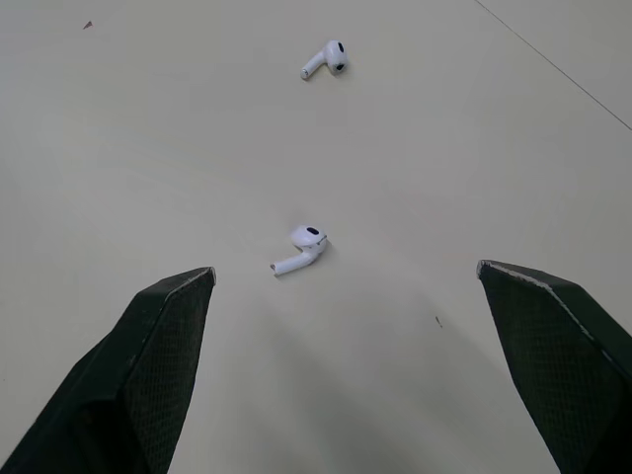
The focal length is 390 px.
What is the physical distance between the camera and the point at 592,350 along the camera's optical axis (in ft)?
0.201

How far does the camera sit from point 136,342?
0.204 ft

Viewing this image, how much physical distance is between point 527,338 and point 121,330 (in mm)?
78

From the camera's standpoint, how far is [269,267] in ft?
0.596

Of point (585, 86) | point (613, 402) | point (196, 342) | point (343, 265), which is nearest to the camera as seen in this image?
point (613, 402)

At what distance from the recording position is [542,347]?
7.4 centimetres

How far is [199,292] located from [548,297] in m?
0.074

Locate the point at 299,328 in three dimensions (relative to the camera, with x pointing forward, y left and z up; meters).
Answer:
(0.167, 0.008, -0.038)

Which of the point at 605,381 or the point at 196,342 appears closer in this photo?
the point at 605,381

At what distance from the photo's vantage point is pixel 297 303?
175 mm

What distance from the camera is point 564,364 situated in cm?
6.8

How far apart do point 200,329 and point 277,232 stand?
0.325 ft

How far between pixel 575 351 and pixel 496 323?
0.103 feet

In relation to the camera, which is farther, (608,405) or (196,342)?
(196,342)

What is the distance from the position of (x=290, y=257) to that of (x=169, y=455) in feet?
0.365

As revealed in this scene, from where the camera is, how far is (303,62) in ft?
0.742

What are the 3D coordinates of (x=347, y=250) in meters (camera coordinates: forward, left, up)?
(0.187, -0.014, -0.005)

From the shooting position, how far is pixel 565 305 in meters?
0.068

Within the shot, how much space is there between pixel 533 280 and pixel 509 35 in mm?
241

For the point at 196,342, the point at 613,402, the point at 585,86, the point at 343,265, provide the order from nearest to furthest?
1. the point at 613,402
2. the point at 196,342
3. the point at 343,265
4. the point at 585,86

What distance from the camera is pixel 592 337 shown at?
62 millimetres

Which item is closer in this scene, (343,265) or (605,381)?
(605,381)

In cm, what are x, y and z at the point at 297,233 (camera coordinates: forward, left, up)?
(17.2, 0.9, 0.3)
